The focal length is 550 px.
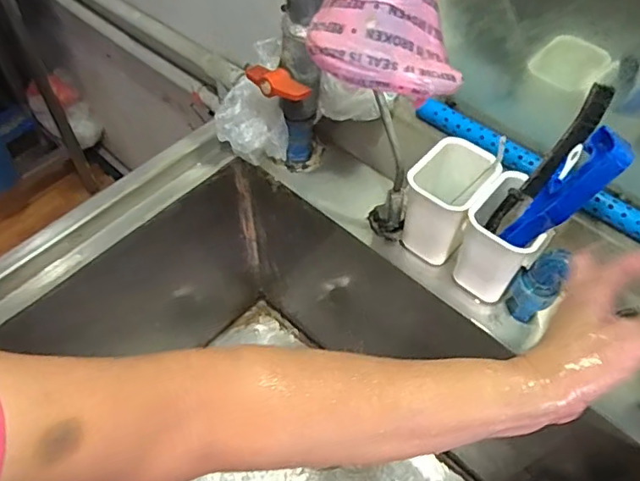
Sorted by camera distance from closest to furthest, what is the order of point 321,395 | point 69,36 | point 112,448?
point 112,448
point 321,395
point 69,36

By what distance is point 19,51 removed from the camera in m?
1.616

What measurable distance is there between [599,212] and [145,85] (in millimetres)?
1245

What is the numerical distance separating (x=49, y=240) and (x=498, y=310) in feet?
1.643

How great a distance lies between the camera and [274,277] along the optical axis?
3.100 ft

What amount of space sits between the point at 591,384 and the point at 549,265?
20.1 centimetres

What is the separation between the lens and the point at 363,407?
330 mm

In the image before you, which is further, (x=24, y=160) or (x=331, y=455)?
(x=24, y=160)

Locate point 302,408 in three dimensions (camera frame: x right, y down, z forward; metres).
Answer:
(-0.010, 0.101, 0.329)

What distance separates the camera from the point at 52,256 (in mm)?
620

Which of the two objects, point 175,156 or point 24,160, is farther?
point 24,160

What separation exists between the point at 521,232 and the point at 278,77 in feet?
1.022

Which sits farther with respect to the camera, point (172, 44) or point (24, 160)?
point (24, 160)

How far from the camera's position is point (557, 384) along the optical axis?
33.0cm

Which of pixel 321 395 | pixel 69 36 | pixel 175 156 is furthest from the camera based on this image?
pixel 69 36

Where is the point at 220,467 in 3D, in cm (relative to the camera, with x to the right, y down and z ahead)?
(-6.1, 13.9, 33.5)

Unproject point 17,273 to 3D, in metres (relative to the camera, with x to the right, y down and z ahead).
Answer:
(-0.329, 0.036, 0.594)

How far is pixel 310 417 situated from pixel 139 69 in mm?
1326

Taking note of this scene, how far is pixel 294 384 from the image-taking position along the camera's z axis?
0.332 meters

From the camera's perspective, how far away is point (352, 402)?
331 mm

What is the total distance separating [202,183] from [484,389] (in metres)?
0.474

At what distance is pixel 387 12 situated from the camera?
0.201 m

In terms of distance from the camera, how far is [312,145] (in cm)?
72.0
